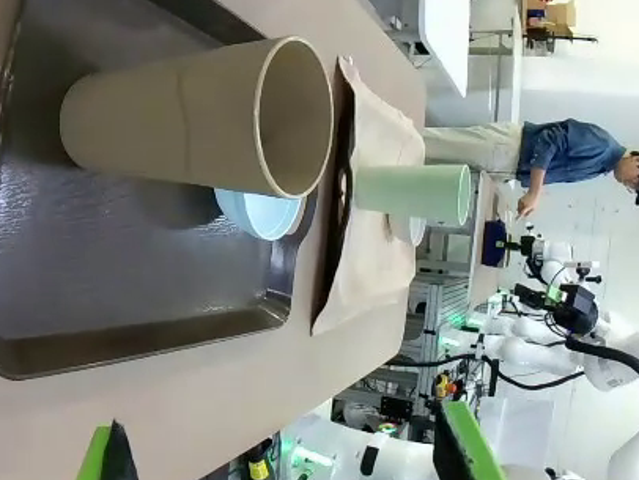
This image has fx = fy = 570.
Query: Not the length, the width: how wide is the tan-brown cup at column 186, row 121?
[A] 38 millimetres [B] 71 millimetres
Result: B
Query: What's the depth to the tan-brown cup at column 186, row 121?
[A] 61 millimetres [B] 277 millimetres [C] 587 millimetres [D] 130 millimetres
Result: B
